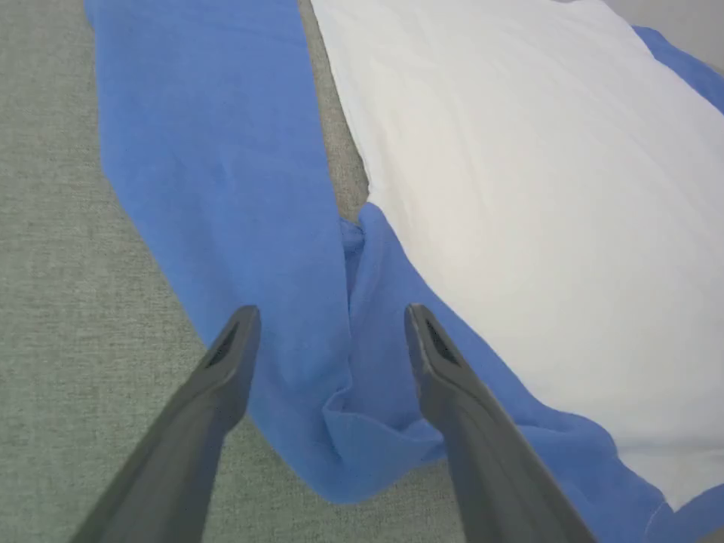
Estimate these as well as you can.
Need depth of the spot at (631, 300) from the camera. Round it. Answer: Looks like 8 in.
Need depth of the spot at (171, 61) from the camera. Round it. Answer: Looks like 7 in.
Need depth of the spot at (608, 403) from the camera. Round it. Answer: Looks like 7 in.
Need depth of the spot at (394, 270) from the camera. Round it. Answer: Looks like 6 in.
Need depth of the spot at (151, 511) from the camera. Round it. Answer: Looks like 2 in.
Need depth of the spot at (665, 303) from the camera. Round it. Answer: Looks like 8 in.
